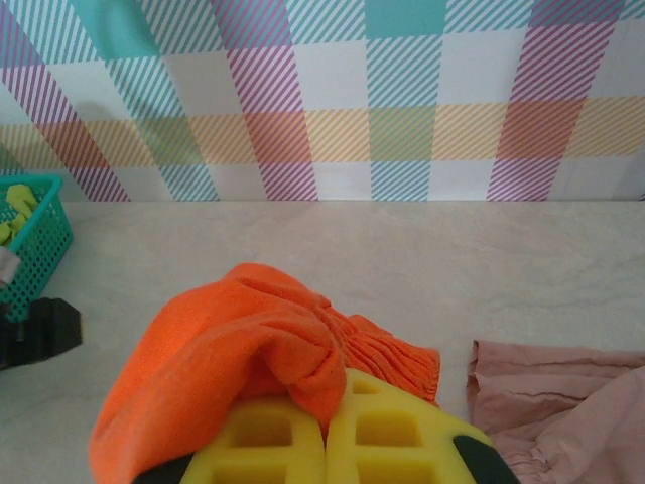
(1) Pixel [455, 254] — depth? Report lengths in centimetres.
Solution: 55.2
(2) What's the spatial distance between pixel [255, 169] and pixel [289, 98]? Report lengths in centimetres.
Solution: 14.1
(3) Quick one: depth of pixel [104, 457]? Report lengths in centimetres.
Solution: 6.2
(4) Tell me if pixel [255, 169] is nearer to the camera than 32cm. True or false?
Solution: False.
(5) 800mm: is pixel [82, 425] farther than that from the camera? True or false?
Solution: False.
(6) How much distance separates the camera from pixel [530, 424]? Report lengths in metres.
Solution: 0.388
